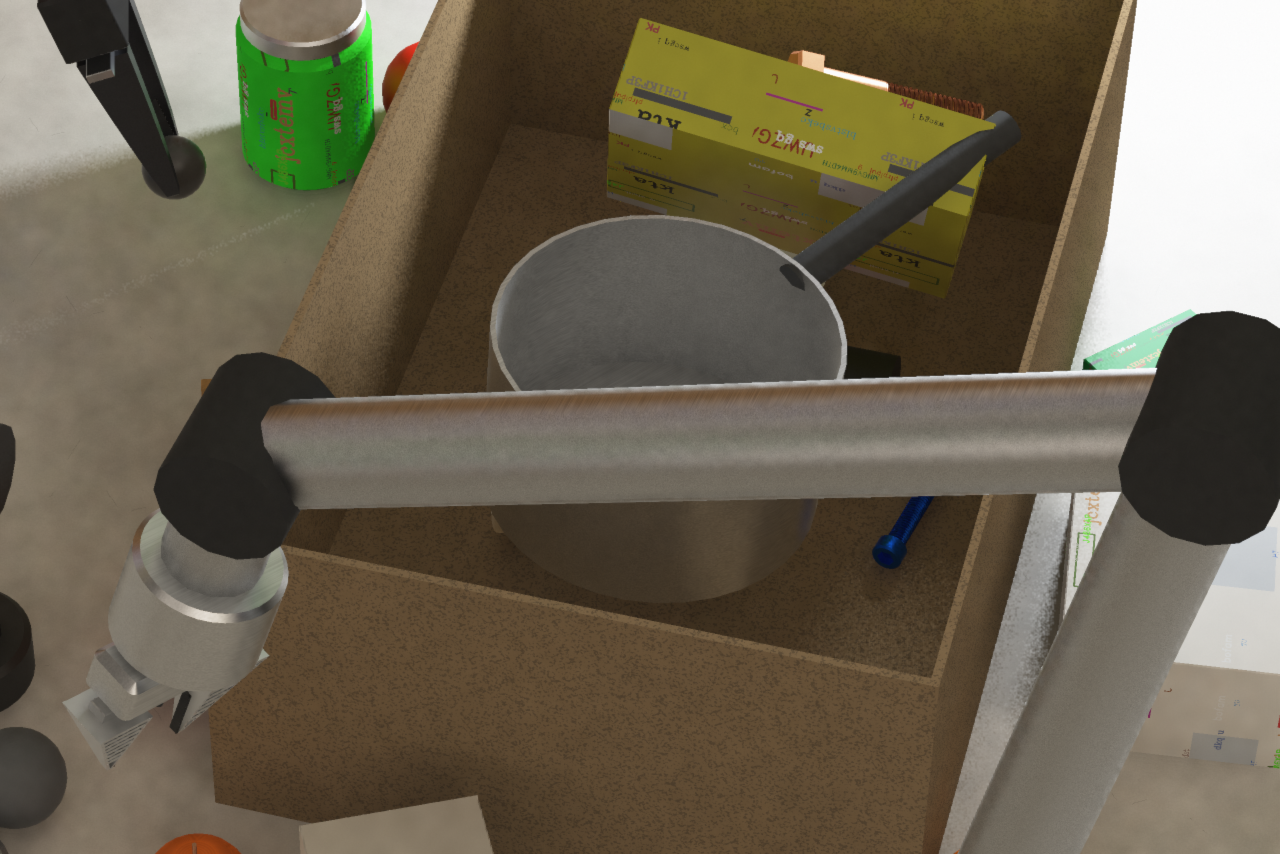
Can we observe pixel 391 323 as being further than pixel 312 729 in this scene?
Yes

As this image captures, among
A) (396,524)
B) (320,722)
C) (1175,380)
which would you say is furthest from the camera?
(396,524)

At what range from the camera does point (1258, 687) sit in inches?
97.63

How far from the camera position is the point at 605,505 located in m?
2.435

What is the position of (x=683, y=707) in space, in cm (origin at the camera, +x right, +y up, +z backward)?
(2.3, -14.7, -233.4)

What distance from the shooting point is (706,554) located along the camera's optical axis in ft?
8.077

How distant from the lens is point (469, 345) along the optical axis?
2.751m

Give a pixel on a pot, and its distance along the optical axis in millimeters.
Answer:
(686, 332), 2599 millimeters

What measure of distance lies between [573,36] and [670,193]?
187mm

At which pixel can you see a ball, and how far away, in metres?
(29, 777), 2.440 metres

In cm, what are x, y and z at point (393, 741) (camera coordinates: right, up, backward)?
(-13.4, -17.1, -241.5)

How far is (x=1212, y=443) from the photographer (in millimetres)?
1705

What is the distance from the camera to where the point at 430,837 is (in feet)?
7.724

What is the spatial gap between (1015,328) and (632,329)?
29.5cm

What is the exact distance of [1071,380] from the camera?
1764 millimetres

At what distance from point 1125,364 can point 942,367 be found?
11.4 cm

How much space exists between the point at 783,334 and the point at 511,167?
36.7 cm

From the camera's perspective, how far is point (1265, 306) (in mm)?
2794
